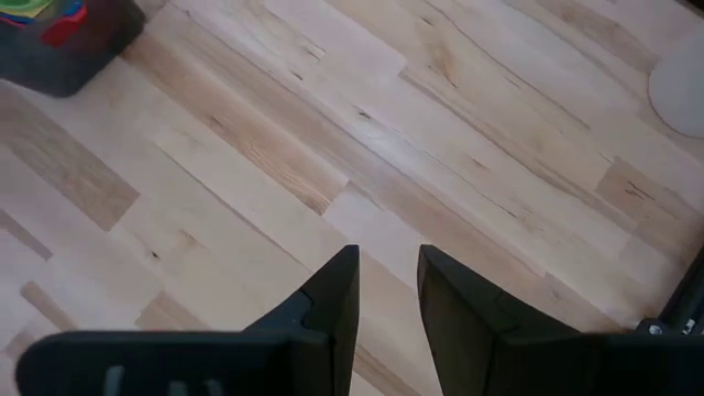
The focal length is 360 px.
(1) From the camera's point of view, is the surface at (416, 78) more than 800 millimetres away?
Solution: No
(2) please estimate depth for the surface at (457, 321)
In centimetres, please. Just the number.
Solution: 7.4
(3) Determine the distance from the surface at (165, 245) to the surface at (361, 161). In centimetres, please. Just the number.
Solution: 19.7
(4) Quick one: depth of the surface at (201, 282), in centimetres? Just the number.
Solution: 32.1
